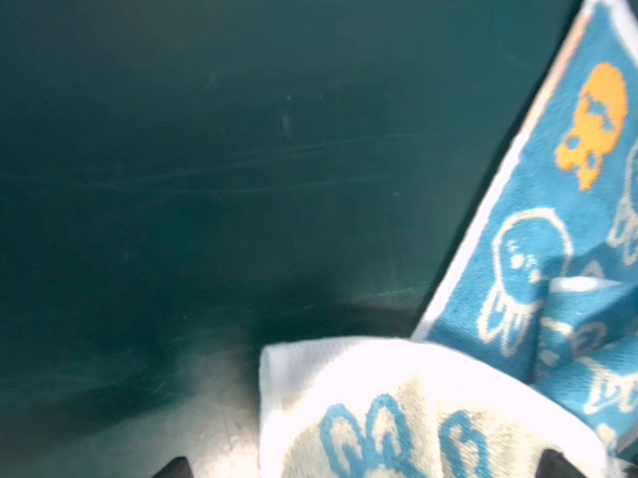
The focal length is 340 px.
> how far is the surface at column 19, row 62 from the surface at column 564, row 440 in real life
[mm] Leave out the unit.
222
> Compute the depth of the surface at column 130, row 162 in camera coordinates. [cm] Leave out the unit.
10.7
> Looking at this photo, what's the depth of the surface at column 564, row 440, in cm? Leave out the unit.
13.2
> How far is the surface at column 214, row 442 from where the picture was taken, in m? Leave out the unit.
0.121
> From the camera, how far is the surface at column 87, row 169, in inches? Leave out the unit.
4.1
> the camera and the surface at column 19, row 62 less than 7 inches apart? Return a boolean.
true
